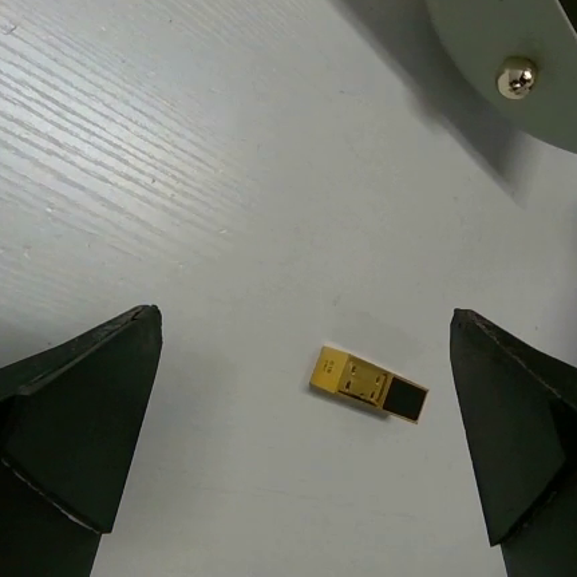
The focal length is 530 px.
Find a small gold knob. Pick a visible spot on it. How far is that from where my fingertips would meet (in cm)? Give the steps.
Where the fingertips would meet: at (303, 320), depth ≈ 14.9 cm
Small gold knob: at (517, 78), depth ≈ 28.8 cm
Ahead = object depth - fingertip depth = 28.8 - 14.9 = 13.9 cm
Right of the fingertips ≈ 11.3 cm
Down from the fingertips ≈ -11.7 cm
Straight-line distance = √(ahead² + right² + down²) = √(13.9² + 11.3² + (-11.7)²) = 21.4 cm
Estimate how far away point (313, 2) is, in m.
0.28
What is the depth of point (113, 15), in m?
0.21
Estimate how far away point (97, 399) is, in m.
0.11
